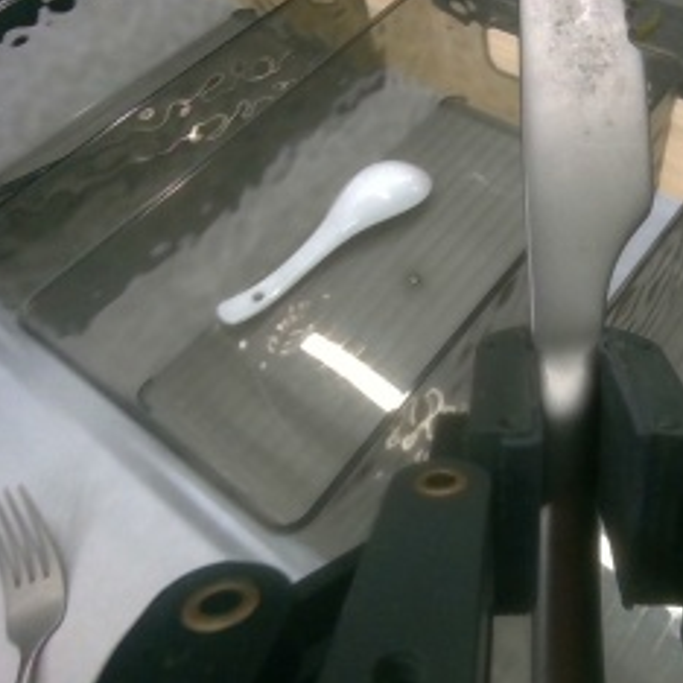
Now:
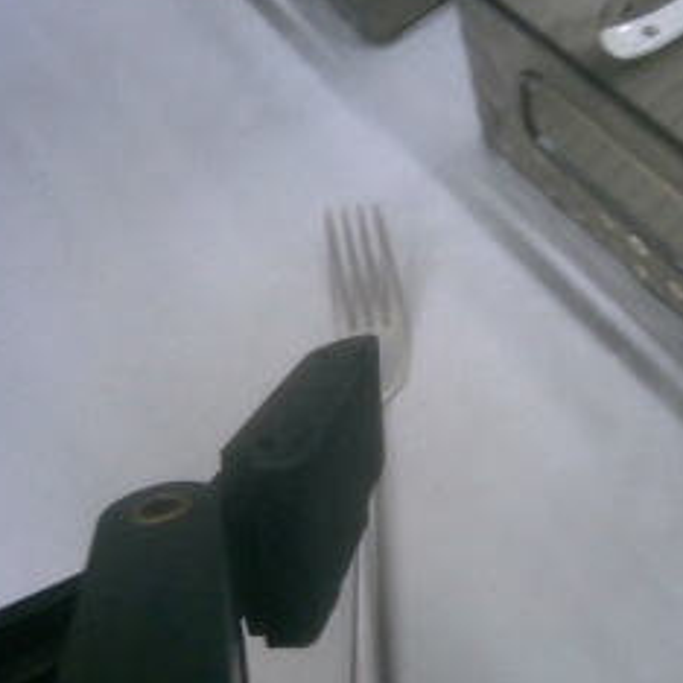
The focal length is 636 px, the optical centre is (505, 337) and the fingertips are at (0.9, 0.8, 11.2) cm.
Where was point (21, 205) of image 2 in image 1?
out of view
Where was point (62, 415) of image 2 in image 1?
out of view
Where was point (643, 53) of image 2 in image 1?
[251, 316]
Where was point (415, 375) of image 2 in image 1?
[71, 614]
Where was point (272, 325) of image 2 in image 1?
out of view
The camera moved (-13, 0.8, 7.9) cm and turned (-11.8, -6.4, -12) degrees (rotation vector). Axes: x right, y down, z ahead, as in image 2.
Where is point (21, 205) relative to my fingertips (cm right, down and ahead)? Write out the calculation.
Same point in image 1: out of view, so can't triangulate
Depth ≈ 24.6 cm
Right of the camera ≈ -18.9 cm
Down from the camera ≈ -5.2 cm
From the fingertips = (right, down, depth) - fingertips = (-18.9, -5.2, 24.6) - (0.9, 0.8, 11.2) = (-19.8, -6.0, 13.4) cm
Would the fingertips close on that exact spot? no
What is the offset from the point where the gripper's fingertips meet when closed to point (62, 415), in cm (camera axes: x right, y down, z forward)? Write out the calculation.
Same point in image 1: out of view, so can't triangulate
Depth ≈ 21.4 cm
Right of the camera ≈ -15.1 cm
Down from the camera ≈ 2.7 cm
From the fingertips = (right, down, depth) - fingertips = (-15.1, 2.7, 21.4) - (0.9, 0.8, 11.2) = (-16.0, 1.9, 10.2) cm
Would the fingertips close on that exact spot? no
